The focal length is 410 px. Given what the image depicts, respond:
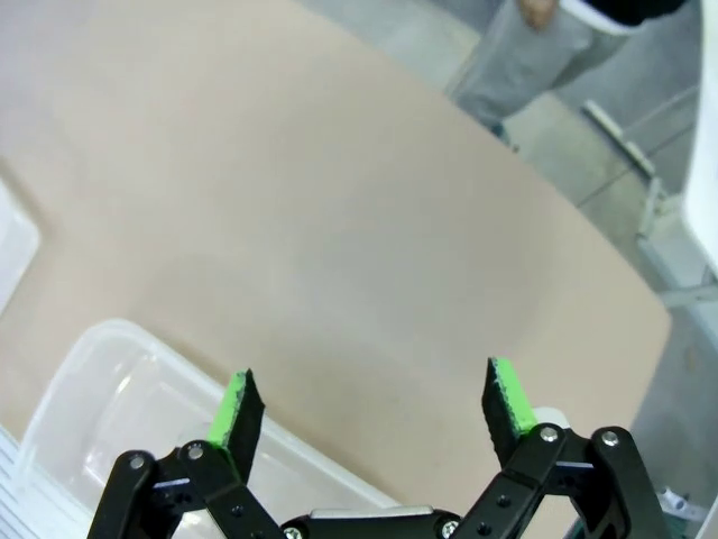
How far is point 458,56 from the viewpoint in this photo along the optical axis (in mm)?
1427

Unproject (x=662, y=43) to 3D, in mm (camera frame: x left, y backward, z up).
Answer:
(-1774, -1614, 1373)

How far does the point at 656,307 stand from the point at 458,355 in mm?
326

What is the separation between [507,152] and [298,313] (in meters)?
0.30

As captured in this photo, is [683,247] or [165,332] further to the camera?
[683,247]

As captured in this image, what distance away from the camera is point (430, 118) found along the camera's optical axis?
433 mm

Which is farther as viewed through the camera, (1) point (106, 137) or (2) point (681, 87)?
(2) point (681, 87)

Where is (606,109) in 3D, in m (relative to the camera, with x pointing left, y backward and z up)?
(-1.278, -1.718, 0.871)

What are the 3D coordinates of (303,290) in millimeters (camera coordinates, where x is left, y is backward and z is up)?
(53, -380, -12)

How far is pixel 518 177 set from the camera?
0.44m

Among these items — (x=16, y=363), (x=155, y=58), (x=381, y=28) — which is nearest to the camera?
(x=16, y=363)

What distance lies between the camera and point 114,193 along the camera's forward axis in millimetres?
357

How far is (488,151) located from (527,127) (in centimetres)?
142.6

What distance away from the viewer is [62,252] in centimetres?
33.8

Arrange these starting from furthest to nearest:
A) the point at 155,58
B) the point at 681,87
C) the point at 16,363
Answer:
the point at 681,87 → the point at 155,58 → the point at 16,363

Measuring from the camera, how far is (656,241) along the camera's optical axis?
62.31 inches

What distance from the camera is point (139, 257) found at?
13.93 inches

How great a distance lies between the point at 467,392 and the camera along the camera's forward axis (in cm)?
39.6

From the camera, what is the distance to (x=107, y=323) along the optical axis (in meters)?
0.34

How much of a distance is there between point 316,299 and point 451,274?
0.456ft

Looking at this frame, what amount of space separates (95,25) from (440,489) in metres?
0.69

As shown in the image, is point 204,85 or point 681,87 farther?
point 681,87

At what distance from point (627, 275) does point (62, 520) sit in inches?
29.36
